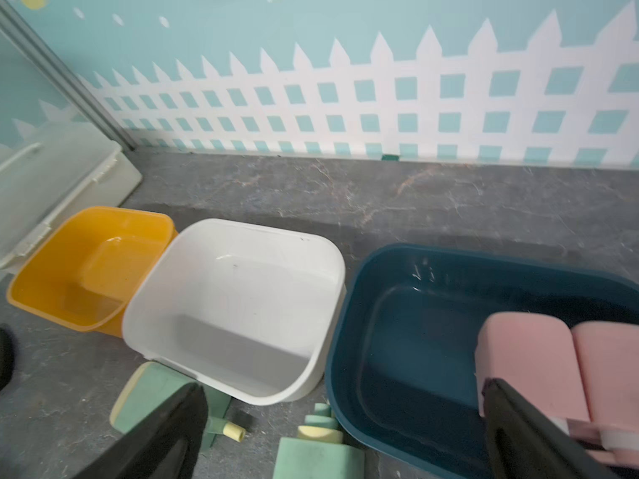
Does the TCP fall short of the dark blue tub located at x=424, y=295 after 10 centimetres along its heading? yes
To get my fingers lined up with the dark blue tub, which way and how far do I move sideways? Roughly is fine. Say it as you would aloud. nine centimetres right
